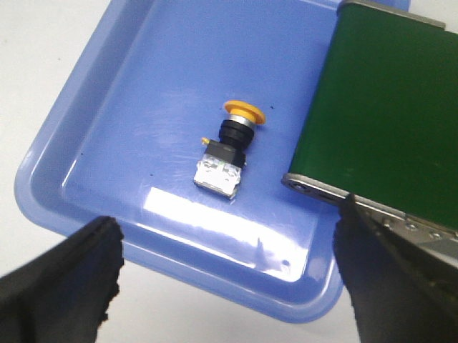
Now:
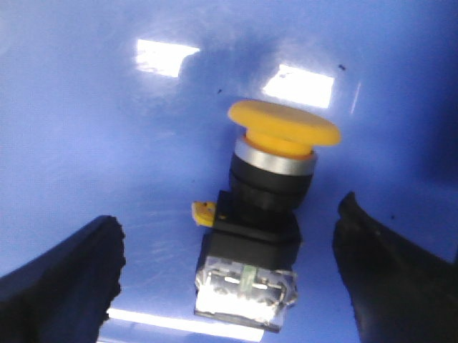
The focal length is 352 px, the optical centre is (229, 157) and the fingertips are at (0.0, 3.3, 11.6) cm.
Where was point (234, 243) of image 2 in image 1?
[217, 150]
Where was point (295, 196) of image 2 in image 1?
[246, 135]
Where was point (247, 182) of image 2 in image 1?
[227, 126]
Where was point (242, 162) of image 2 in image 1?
[226, 120]
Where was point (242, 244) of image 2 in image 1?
[220, 151]
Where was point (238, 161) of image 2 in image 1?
[225, 120]
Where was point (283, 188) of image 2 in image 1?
[241, 129]
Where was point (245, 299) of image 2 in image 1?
[217, 178]
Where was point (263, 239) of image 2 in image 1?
[230, 150]
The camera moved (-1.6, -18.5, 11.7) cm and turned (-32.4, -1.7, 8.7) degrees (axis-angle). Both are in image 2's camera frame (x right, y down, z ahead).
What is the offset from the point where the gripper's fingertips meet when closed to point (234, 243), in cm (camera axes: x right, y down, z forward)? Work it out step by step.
In image 1: (217, 150)
Lens distortion: small
Corrected for the turn = (217, 150) rotated by (32.4, 1.7, -8.7) degrees = (208, -74)
Disparity in y = -74 − 243 = -317 px
Pixels from centre = -74 − 157 = -231 px
Depth = (focal length × move down − pixels from centre × move ahead) / disparity = (352 × (-18.5) − (-231) × 11.7) / (-317) = (-6512 − (-2702.7)) / (-317) = -3809.3 / (-317) = 12.0 cm
Right of the camera = (x − centre x) × depth / focal length = (234 − 229) × 12.0 / 352 = 0.2 cm
Down from the camera = (y − centre y) × depth / focal length = (243 − 157) × 12.0 / 352 = 2.9 cm
From the fingertips = (right, down, depth) − fingertips = (0.2, 2.9, 12.0) − (0.0, 3.3, 11.6) = (0.2, -0.4, 0.4) cm
Between the fingers? yes
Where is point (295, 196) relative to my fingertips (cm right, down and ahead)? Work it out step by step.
In image 1: (246, 135)
Lens distortion: small
Corrected for the turn = (246, 135) rotated by (32.4, 1.7, -8.7) degrees = (240, -102)
Disparity in y = -102 − 196 = -298 px
Pixels from centre = -102 − 157 = -259 px
Depth = (focal length × move down − pixels from centre × move ahead) / disparity = (352 × (-18.5) − (-259) × 11.7) / (-298) = (-6512 − (-3030.3)) / (-298) = -3481.7 / (-298) = 11.7 cm
Right of the camera = (x − centre x) × depth / focal length = (295 − 229) × 11.7 / 352 = 2.2 cm
Down from the camera = (y − centre y) × depth / focal length = (196 − 157) × 11.7 / 352 = 1.3 cm
From the fingertips = (right, down, depth) − fingertips = (2.2, 1.3, 11.7) − (0.0, 3.3, 11.6) = (2.2, -2.0, 0.1) cm
Between the fingers? no
